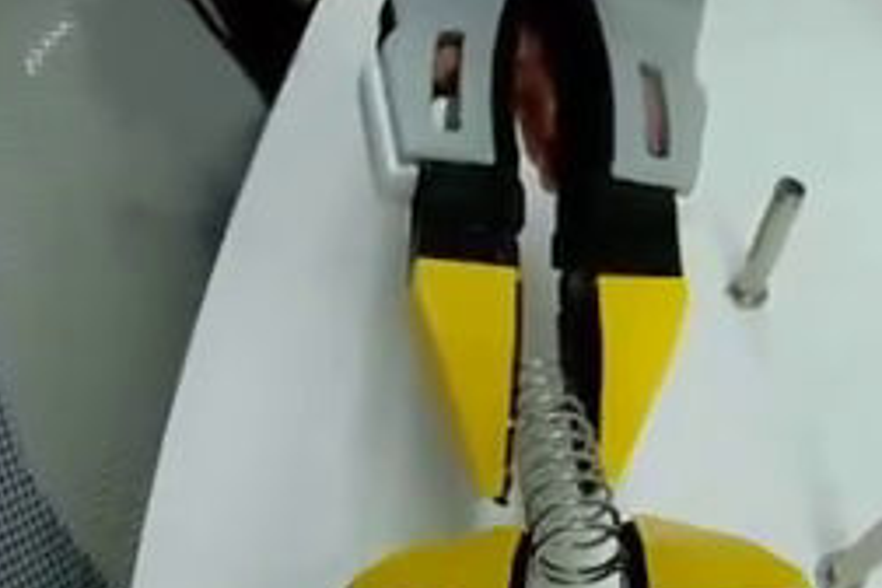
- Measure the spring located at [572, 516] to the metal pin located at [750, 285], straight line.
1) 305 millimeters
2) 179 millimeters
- 2
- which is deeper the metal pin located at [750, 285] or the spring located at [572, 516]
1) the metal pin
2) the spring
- 1
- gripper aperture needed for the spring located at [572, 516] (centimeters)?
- 1.7 centimeters
